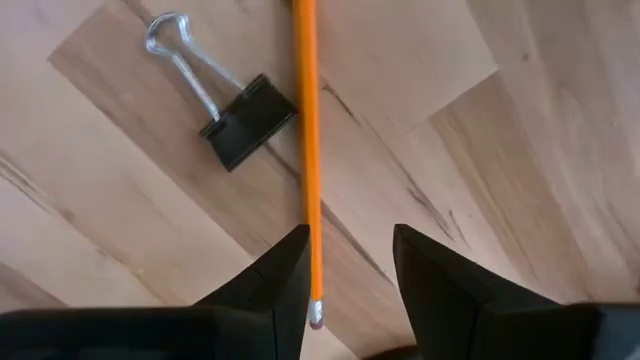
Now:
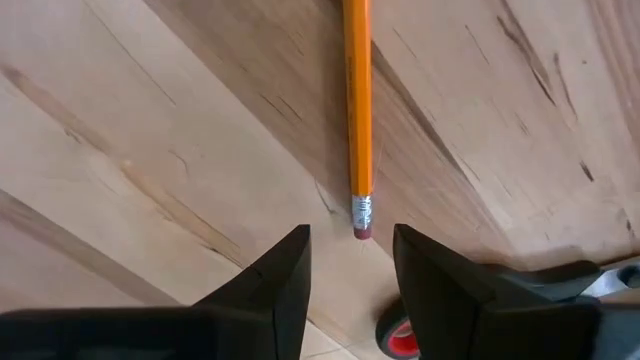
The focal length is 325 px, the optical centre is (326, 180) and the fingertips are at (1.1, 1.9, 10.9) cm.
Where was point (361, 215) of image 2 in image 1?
[314, 314]
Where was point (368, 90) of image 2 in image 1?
[318, 228]
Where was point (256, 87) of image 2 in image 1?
[241, 226]
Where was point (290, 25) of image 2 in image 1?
[265, 189]
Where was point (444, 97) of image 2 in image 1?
[374, 235]
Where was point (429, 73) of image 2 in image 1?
[363, 220]
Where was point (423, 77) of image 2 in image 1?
[359, 222]
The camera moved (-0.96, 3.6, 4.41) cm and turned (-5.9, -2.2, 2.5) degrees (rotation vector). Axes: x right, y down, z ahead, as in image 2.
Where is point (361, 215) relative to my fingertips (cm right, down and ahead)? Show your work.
In image 1: (314, 314)
Lens distortion: small
Without the rotation = (314, 314) rotated by (5.9, 2.2, -2.5) degrees = (332, 276)
Shift in y = 276 − 215 = 61 px
Pixels from centre = 276 − 180 = 96 px
Depth = (focal length × move down − pixels from centre × move ahead) / shift = (325 × 3.6 − 96 × 4.41) / 61 = (1170 − 423.36) / 61 = 746.64 / 61 = 12.2 cm
Right of the camera = (x − centre x) × depth / focal length = (361 − 326) × 12.2 / 325 = 1.3 cm
Down from the camera = (y − centre y) × depth / focal length = (215 − 180) × 12.2 / 325 = 1.3 cm
From the fingertips = (right, down, depth) − fingertips = (1.3, 1.3, 12.2) − (1.1, 1.9, 10.9) = (0.2, -0.6, 1.3) cm
Is that point where the fingertips would close? maybe
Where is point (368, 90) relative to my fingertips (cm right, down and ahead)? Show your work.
In image 1: (318, 228)
Lens distortion: small
Without the rotation = (318, 228) rotated by (5.9, 2.2, -2.5) degrees = (332, 194)
Shift in y = 194 − 90 = 104 px
Pixels from centre = 194 − 180 = 14 px
Depth = (focal length × move down − pixels from centre × move ahead) / shift = (325 × 3.6 − 14 × 4.41) / 104 = (1170 − 61.74) / 104 = 1108.26 / 104 = 10.7 cm
Right of the camera = (x − centre x) × depth / focal length = (368 − 326) × 10.7 / 325 = 1.4 cm
Down from the camera = (y − centre y) × depth / focal length = (90 − 180) × 10.7 / 325 = -3.0 cm
From the fingertips = (right, down, depth) − fingertips = (1.4, -3.0, 10.7) − (1.1, 1.9, 10.9) = (0.3, -4.9, -0.2) cm
Is that point where the fingertips would close? no
